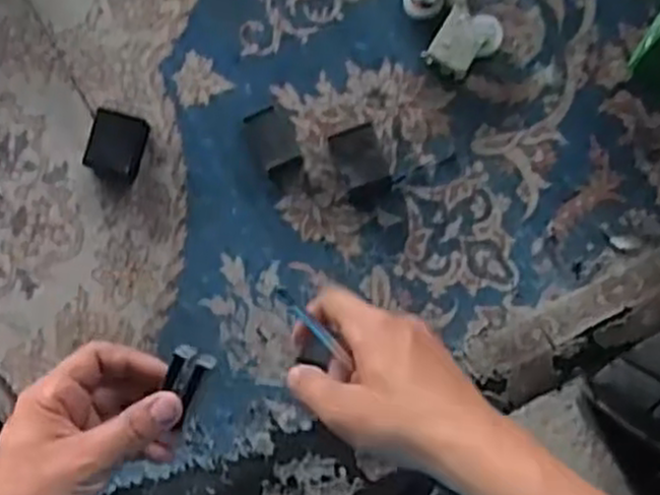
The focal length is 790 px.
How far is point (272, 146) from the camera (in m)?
0.530
